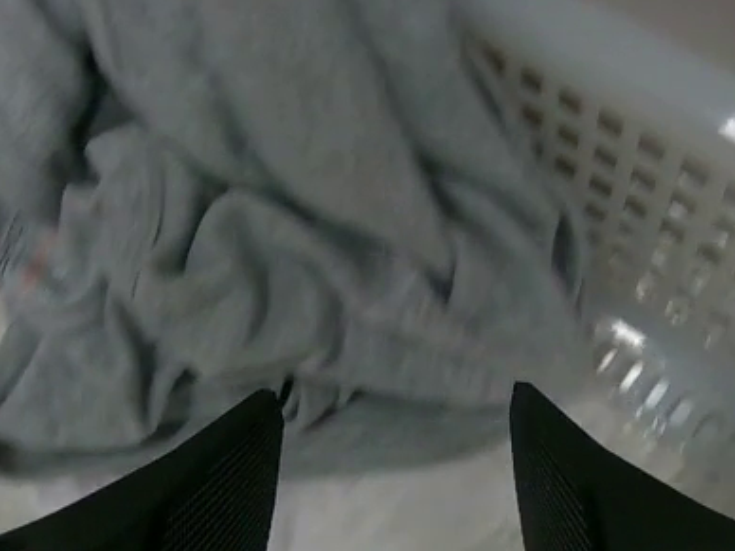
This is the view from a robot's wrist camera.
For the cloth located at (x=256, y=177), what's the left/right correction for the gripper? Report lengths in mm.
Roughly 35 mm to the left.

How far into the scene is the cloth located at (x=256, y=177), counting from the camera? Report lengths in mm.
About 186 mm from the camera.

